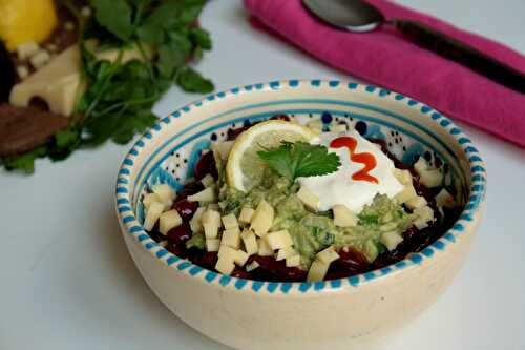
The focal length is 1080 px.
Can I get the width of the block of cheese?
~5.2 cm
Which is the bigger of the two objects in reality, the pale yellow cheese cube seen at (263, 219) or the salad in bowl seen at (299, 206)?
the salad in bowl
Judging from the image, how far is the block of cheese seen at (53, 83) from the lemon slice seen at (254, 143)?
~23.4 cm
